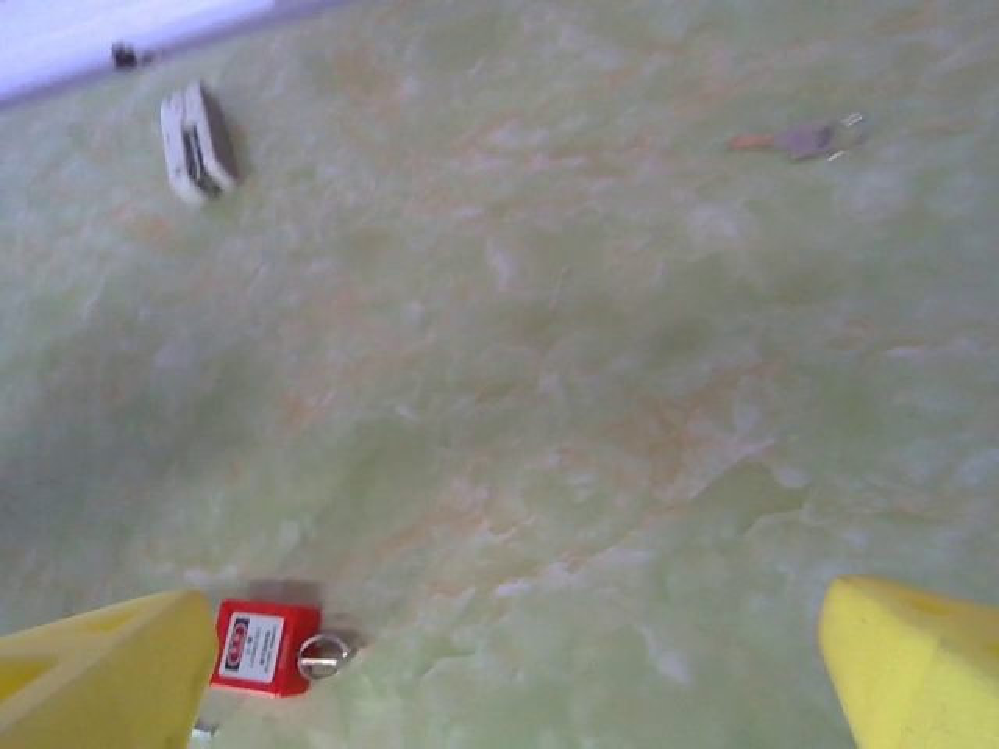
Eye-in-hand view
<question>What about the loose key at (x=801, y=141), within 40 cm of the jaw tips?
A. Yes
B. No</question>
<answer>A</answer>
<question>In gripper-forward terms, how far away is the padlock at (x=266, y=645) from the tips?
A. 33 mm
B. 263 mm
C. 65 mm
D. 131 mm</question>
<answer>D</answer>
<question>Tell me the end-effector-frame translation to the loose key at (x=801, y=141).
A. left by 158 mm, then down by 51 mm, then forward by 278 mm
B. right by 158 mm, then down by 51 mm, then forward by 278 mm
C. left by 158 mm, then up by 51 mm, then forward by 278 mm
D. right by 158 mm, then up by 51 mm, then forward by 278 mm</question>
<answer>D</answer>
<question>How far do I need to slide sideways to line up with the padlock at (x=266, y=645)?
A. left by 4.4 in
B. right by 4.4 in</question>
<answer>A</answer>
